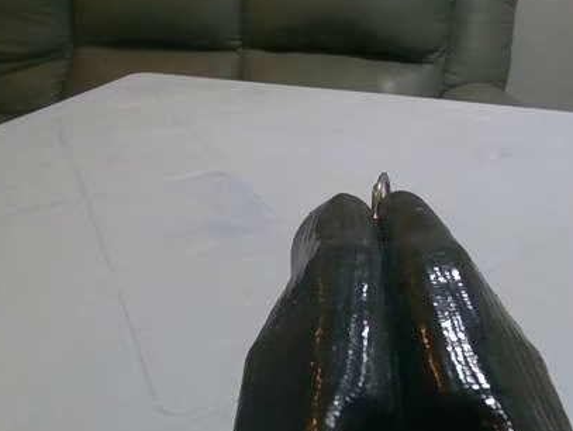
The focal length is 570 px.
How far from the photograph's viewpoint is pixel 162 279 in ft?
0.98

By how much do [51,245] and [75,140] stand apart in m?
0.20

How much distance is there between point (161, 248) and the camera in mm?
329

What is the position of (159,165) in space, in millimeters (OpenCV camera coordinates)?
(-98, -39, 446)

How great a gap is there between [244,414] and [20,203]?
35.6cm

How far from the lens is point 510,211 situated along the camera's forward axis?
38.4cm

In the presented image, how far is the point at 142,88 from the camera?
771 millimetres

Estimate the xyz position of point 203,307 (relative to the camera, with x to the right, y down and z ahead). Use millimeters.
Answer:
(-39, 44, 278)

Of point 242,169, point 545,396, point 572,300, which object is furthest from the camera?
point 242,169

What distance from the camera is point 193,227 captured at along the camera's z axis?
354 mm

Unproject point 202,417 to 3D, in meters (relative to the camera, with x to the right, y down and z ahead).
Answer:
(-0.031, 0.074, 0.216)

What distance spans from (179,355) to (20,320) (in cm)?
7.8

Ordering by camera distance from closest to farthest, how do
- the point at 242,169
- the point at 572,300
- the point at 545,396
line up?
the point at 545,396, the point at 572,300, the point at 242,169

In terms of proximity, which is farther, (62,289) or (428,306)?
(62,289)

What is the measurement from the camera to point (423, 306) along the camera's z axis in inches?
2.59

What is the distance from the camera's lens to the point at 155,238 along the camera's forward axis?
339 millimetres

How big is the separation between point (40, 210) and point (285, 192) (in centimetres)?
15.9

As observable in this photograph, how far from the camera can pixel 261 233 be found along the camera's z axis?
1.141 ft

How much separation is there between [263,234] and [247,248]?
1.9cm

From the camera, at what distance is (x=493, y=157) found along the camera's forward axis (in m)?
0.49

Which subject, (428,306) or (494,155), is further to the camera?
(494,155)

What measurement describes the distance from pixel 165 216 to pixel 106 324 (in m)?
0.11

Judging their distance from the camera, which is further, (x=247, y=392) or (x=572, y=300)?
(x=572, y=300)
